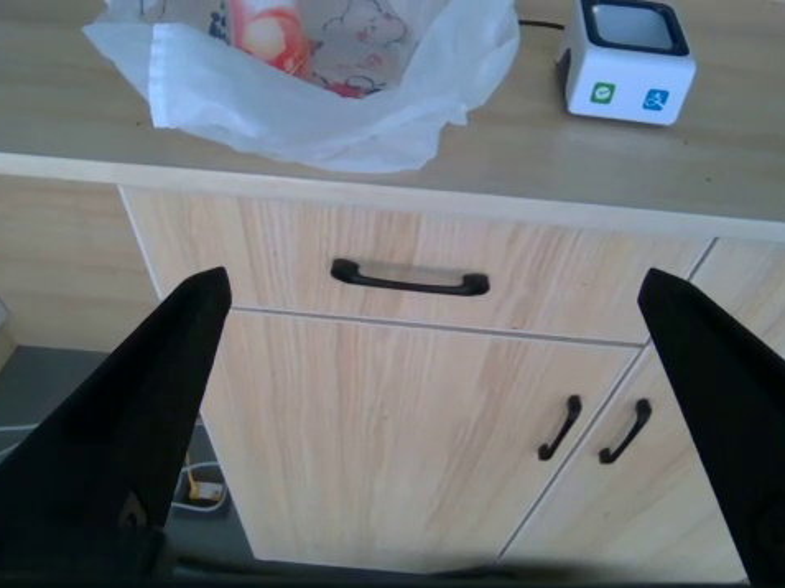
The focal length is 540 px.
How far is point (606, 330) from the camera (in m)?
0.493
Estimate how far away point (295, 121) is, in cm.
29.1
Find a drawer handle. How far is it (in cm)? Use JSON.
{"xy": [474, 287], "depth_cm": 44.6}
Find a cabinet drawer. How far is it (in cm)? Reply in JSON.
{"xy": [379, 425], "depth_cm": 63.9}
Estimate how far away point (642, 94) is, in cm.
45.6
